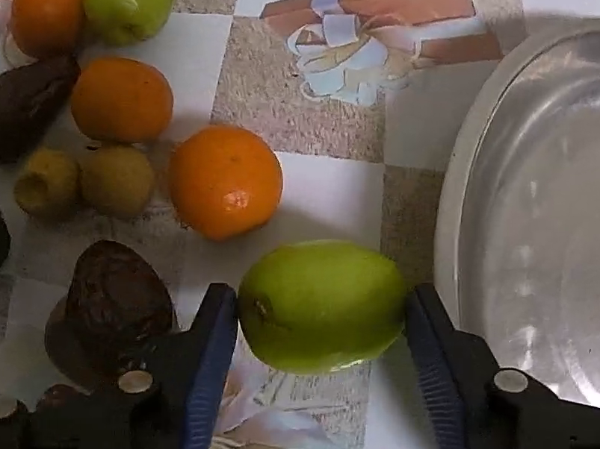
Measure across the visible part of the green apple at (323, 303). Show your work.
Real size ≈ 3.5 cm
Edge pixels: (323, 240), (323, 373)
Apparent size = 373 − 240 = 133 px
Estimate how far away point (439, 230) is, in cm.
12.7
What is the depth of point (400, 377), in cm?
14.1
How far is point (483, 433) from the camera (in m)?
0.068
